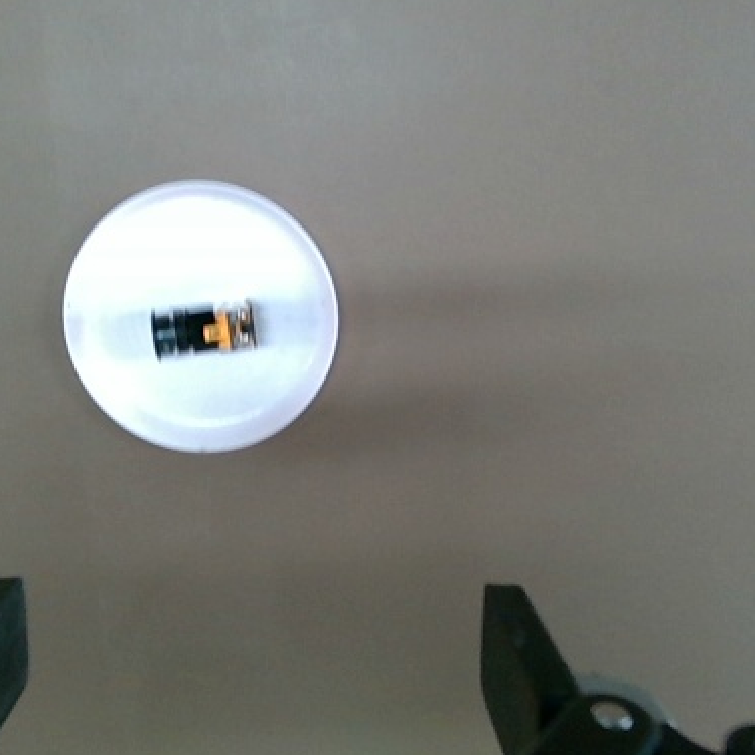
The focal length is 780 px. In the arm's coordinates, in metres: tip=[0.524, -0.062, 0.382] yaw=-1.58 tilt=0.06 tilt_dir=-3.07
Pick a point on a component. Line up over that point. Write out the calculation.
Component: pixel (208, 327)
Where the gripper would land: (288, 307)
Gap right in the picture ≈ -0.053 m
Gap up in the picture ≈ -0.007 m
Picture right, in the arm's axes = (cos(yaw), sin(yaw)) = (cos(-1.58), sin(-1.58)) = (-0.009, -1.000)
Picture up, in the arm's axes = (-sin(yaw), cos(yaw)) = (1.000, -0.009)
Move = gap right * picture right + gap up * picture up = -0.053 * (-0.009, -1.000) + (-0.007) * (1.000, -0.009) = (-0.007, 0.053) m
New position = tip + move = (0.524, -0.062) + (-0.007, 0.053) = (0.517, -0.009) m
Length of the move = sqrt((-0.007)^2 + 0.053^2) = 0.053 m
Lined up already (within 0.02 m)? 0.053 >= 0.02, so no
